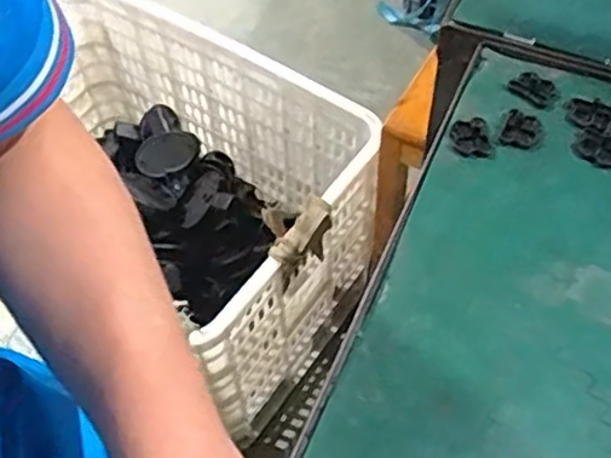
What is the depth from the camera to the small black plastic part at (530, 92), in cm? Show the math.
Edges: (511, 78), (554, 104)
True size parallel to the image plane ≈ 3.5 cm
Size in the image = √((554 − 511)² + (104 − 78)²) = 50 px
Focal length ≈ 720 px
Distance from the camera = focal length × true size ÷ size in the image = 720 × 3.5 ÷ 50 = 50.4 cm
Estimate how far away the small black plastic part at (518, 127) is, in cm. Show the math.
Edges: (501, 125), (543, 137)
True size parallel to the image plane ≈ 2.9 cm
Size in the image = √((543 − 501)² + (137 − 125)²) = 44 px
Distance from the camera = focal length × true size ÷ size in the image = 720 × 2.9 ÷ 44 = 47.5 cm
